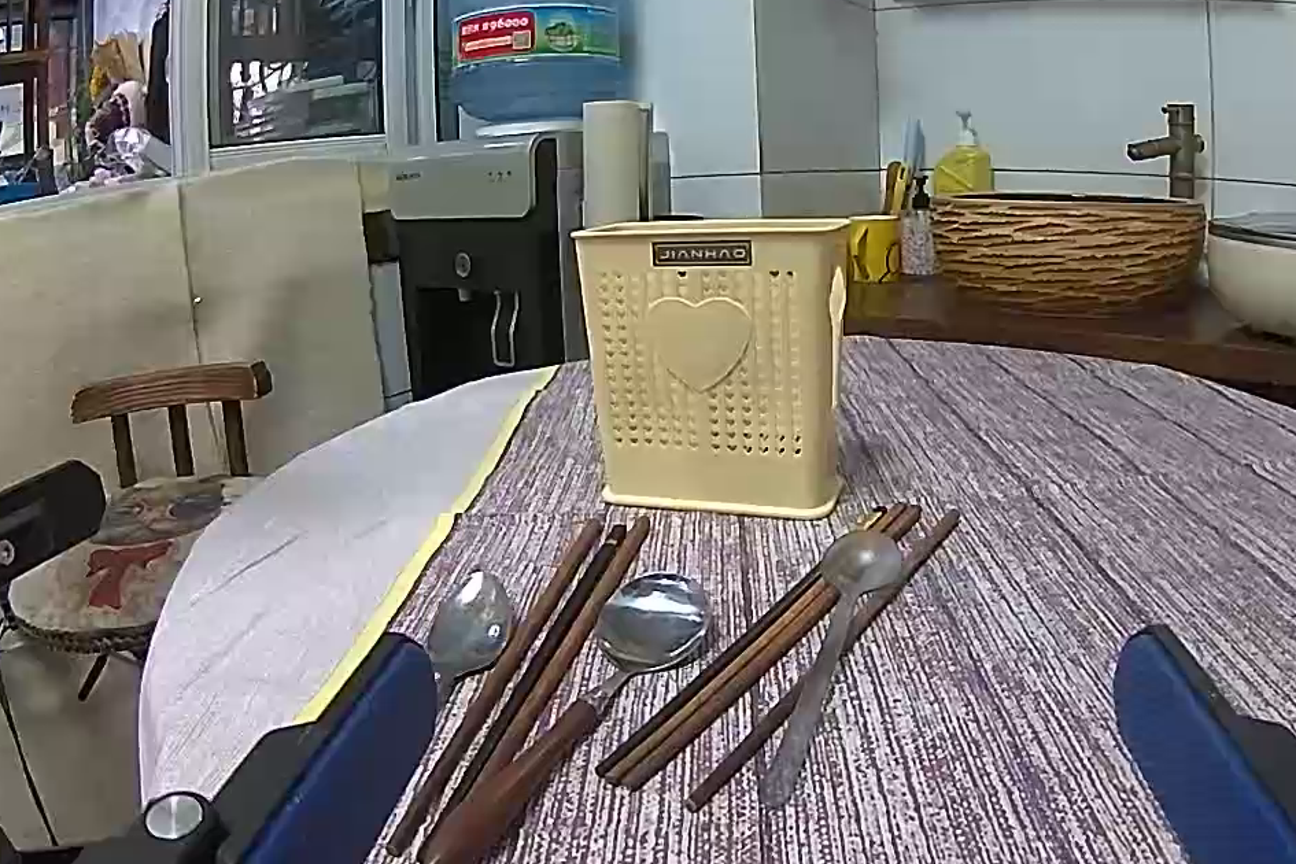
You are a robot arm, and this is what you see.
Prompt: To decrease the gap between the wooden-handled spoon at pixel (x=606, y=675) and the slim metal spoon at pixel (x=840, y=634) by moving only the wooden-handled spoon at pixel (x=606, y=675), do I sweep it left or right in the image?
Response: Right.

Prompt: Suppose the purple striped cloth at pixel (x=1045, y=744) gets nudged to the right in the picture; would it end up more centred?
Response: No.

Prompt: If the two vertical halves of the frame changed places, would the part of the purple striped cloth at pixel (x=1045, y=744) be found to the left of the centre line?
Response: Yes.

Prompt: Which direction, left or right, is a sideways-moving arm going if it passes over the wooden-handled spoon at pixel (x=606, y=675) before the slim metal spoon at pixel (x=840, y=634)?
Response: Right.

